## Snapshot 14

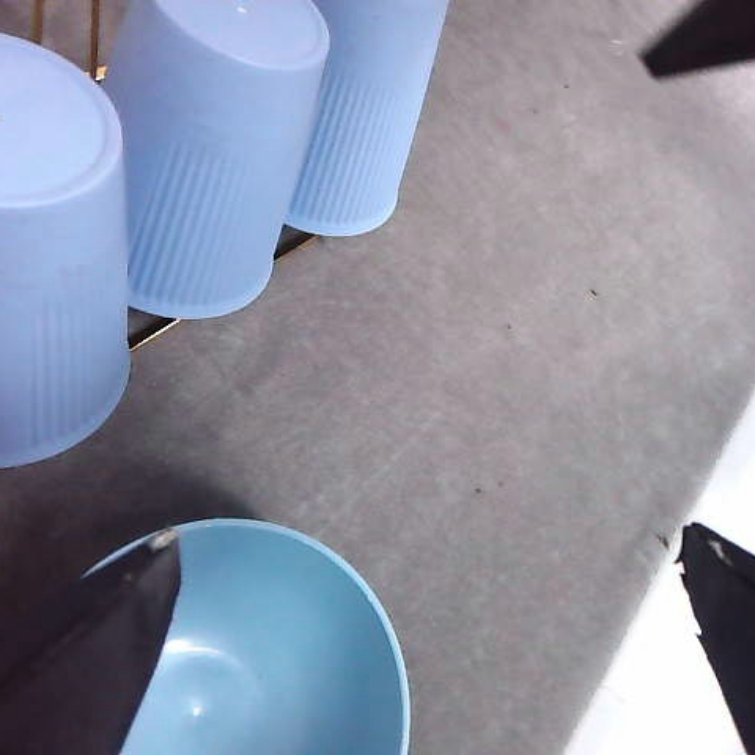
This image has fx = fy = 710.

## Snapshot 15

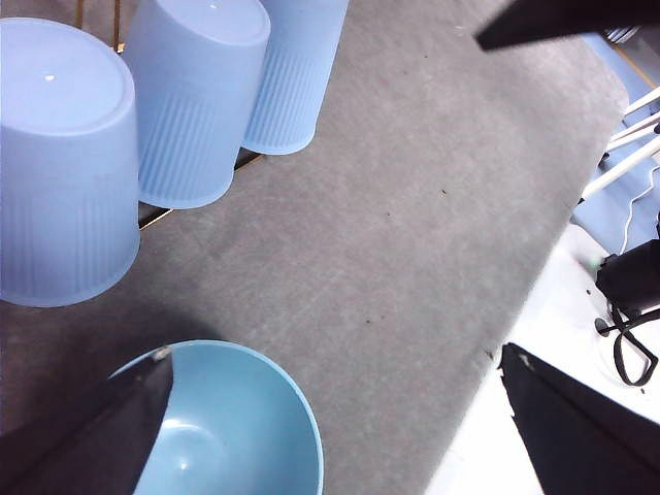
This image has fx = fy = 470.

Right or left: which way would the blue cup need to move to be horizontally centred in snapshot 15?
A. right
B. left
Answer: A
